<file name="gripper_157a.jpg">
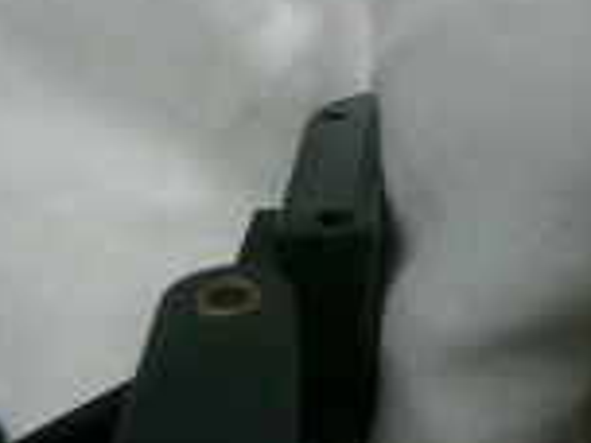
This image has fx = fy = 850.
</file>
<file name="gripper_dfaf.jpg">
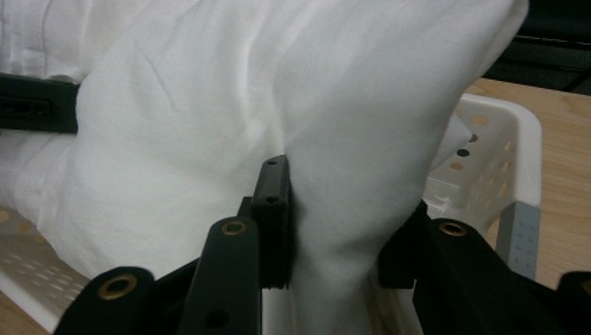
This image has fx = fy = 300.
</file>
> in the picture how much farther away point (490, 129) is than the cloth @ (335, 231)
By about 4.7 inches.
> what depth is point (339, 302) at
3.0 inches, roughly.
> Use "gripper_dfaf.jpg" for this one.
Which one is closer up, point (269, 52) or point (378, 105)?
That would be point (378, 105).
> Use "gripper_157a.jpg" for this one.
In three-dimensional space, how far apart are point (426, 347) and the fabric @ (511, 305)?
About 0.4 inches, straight-line.
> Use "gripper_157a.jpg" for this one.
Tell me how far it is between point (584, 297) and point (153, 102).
My estimate is 2.6 inches.
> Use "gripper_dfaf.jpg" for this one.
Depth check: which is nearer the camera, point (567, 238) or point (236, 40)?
Point (236, 40), by the look of it.
